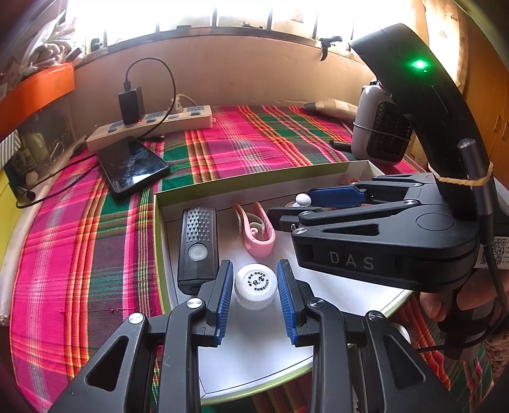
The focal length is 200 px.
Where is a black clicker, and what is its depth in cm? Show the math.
Pixel: (197, 246)
Edge pixels: (179, 250), (218, 252)
Size in the image = √((218 − 179)² + (252 − 250)²) = 39 px
Actual size ≈ 2.6 cm
Distance from the camera = focal length × actual size ÷ size in the image = 200 × 2.6 ÷ 39 = 13.3 cm
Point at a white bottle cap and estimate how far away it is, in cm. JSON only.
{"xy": [256, 285], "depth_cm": 10.9}
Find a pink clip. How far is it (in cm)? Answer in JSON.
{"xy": [256, 230], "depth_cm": 14.7}
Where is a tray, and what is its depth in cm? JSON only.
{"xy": [254, 191], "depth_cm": 17.9}
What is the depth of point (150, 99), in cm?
37.2
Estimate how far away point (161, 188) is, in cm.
19.7
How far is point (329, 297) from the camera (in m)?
0.13
